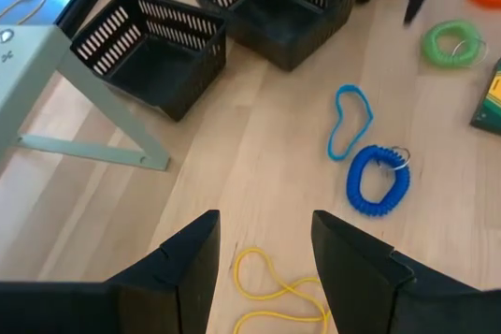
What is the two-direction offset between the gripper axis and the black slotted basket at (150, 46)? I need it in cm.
left 11.7, up 7.3
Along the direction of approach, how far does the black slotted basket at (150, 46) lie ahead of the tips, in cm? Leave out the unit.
30.0
